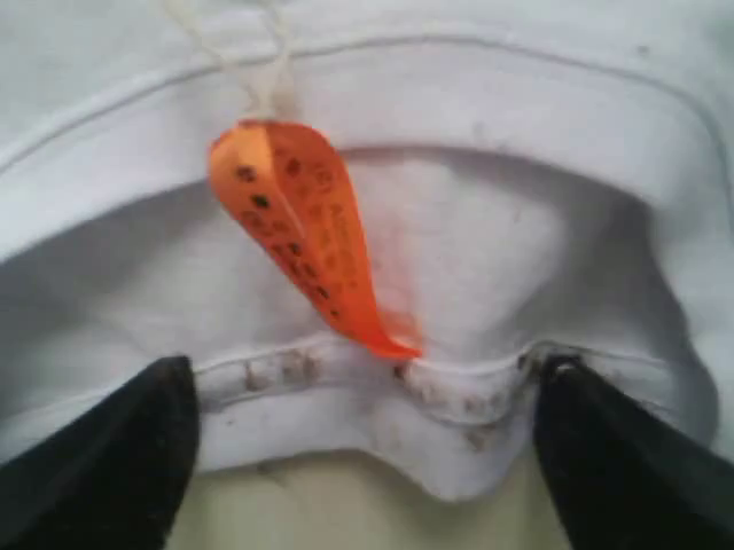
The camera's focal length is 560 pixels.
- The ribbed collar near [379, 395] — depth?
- Roughly 12.0 cm.
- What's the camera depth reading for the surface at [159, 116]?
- Roughly 10.0 cm.
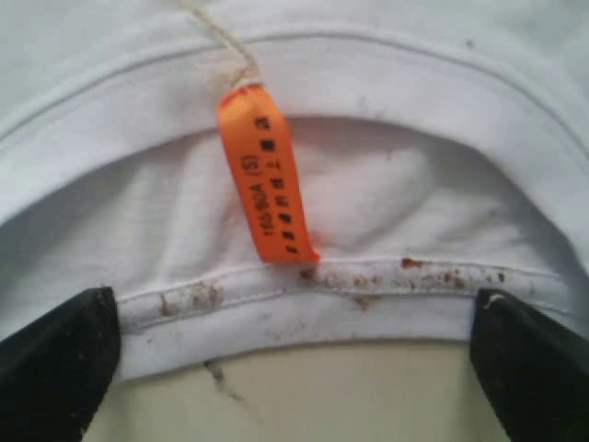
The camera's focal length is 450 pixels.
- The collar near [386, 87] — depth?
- Roughly 10.8 cm.
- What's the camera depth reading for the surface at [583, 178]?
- Roughly 11.6 cm.
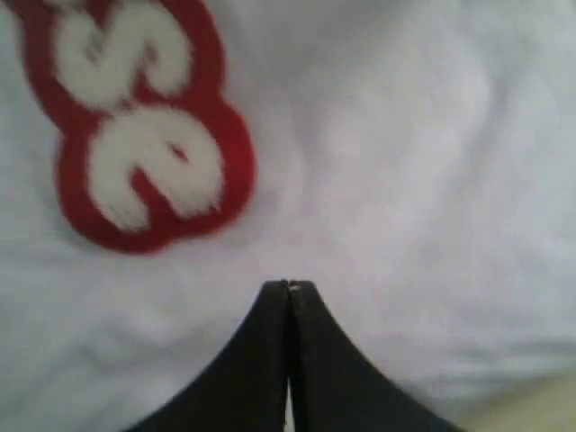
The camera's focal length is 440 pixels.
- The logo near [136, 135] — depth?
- Roughly 14.6 cm.
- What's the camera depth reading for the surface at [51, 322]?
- Roughly 14.4 cm.
